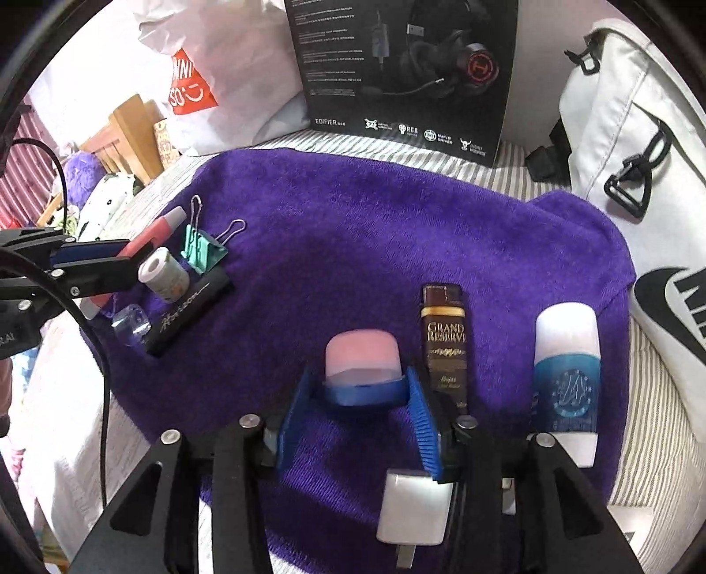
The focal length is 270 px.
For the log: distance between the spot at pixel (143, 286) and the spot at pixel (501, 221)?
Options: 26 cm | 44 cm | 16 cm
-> 26 cm
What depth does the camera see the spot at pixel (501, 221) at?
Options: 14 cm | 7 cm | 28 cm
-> 14 cm
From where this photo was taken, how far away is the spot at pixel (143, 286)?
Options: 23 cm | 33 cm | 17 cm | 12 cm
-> 17 cm
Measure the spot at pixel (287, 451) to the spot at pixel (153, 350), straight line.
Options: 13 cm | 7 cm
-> 13 cm
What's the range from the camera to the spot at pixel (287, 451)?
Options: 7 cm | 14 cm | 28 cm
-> 7 cm
